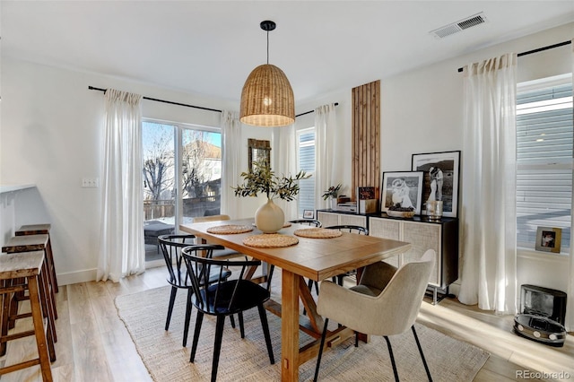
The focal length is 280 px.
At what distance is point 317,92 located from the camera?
4.28 meters

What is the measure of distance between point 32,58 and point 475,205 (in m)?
4.84

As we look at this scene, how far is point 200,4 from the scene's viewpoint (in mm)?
2131

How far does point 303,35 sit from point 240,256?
231 centimetres

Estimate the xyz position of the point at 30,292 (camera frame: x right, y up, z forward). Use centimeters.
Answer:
(-143, -57, 158)

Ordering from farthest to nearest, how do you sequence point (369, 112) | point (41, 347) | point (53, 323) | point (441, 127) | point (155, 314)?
point (369, 112) > point (441, 127) > point (155, 314) > point (53, 323) > point (41, 347)

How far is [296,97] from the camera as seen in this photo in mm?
4535

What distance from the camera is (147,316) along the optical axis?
2.53 m

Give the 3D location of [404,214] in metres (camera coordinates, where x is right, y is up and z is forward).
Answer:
(1.25, -0.25, 3.01)

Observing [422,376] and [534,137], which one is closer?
[422,376]

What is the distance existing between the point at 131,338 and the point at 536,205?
3.63 meters

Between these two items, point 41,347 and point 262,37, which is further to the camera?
point 262,37

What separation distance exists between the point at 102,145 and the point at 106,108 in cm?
46

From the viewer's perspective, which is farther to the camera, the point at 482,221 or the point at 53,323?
the point at 482,221

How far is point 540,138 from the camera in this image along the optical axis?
2.56m

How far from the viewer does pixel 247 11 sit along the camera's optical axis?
221 cm

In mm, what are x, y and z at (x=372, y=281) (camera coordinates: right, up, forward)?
(611, -643, 2016)

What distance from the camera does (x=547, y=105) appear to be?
253cm

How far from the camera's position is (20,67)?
3.04m

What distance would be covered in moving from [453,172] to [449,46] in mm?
1255

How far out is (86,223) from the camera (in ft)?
11.2

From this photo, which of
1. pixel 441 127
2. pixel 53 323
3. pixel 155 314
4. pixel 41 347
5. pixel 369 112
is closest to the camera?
pixel 41 347

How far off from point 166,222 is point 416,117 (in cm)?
364
